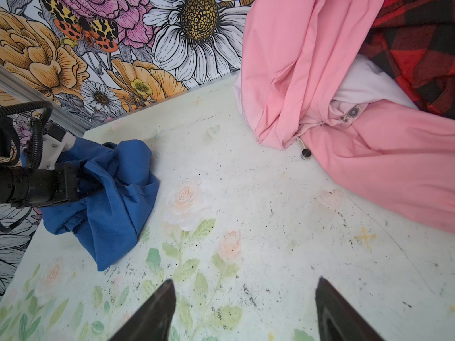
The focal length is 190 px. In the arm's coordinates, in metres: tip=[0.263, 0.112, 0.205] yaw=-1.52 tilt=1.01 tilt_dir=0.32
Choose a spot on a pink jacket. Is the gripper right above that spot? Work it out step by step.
Pink jacket: pixel (438, 168)
Going straight down, the gripper lands at: (299, 288)
Gap right in the picture ~ 0.165 m
Gap up in the picture ~ 0.103 m
Picture right, in the arm's axes = (cos(yaw), sin(yaw)) = (cos(-1.52), sin(-1.52)) = (0.051, -0.999)
Picture up, in the arm's axes = (-sin(yaw), cos(yaw)) = (0.999, 0.051)
Move = gap right * picture right + gap up * picture up = 0.165 * (0.051, -0.999) + 0.103 * (0.999, 0.051) = (0.111, -0.160) m
Target = tip + move = (0.263, 0.112) + (0.111, -0.160) = (0.374, -0.048) m
Length of the move = sqrt(0.111**2 + (-0.160)**2) = 0.195 m
Lined up (within 0.02 m)? 0.195 >= 0.02, so no
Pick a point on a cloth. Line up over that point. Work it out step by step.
Cloth: pixel (105, 219)
Going straight down, the gripper lands at: (299, 288)
Gap right in the picture ~ -0.353 m
Gap up in the picture ~ 0.115 m
Picture right, in the arm's axes = (cos(yaw), sin(yaw)) = (cos(-1.52), sin(-1.52)) = (0.051, -0.999)
Picture up, in the arm's axes = (-sin(yaw), cos(yaw)) = (0.999, 0.051)
Move = gap right * picture right + gap up * picture up = -0.353 * (0.051, -0.999) + 0.115 * (0.999, 0.051) = (0.097, 0.359) m
Target = tip + move = (0.263, 0.112) + (0.097, 0.359) = (0.360, 0.471) m
Length of the move = sqrt(0.097**2 + 0.359**2) = 0.372 m
Lined up before moving (within 0.02 m)? 0.372 >= 0.02, so no
